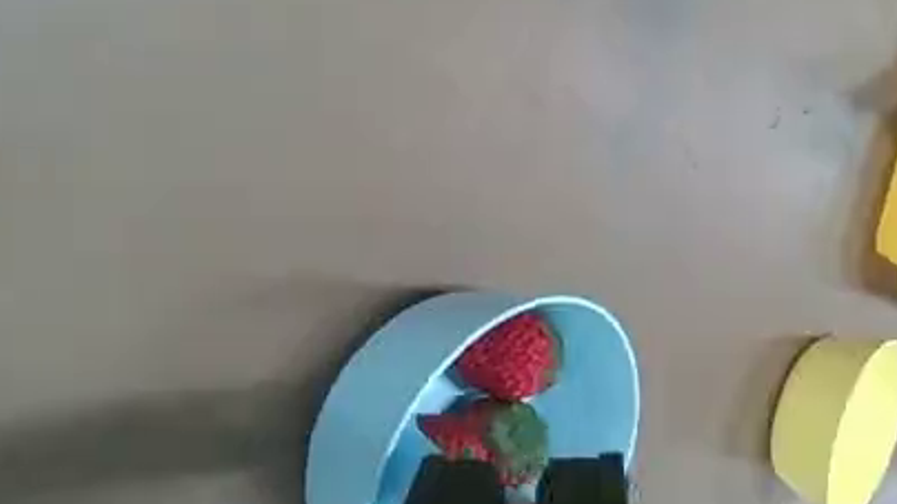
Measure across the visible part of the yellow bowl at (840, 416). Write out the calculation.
True size ≈ 9.9 cm
Opposite edges: (813, 500), (861, 341)
Size in the image = √((861 − 813)² + (500 − 341)²) = 166 px
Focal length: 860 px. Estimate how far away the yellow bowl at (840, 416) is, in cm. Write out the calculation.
Depth = focal length × true size / size in the image = 860 × 9.9 / 166 = 51.3 cm
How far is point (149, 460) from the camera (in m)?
0.223
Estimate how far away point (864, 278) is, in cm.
60.5
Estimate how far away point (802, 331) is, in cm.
53.8
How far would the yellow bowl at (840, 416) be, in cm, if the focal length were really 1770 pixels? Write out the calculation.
Depth = focal length × true size / size in the image = 1770 × 9.9 / 166 = 105.6 cm
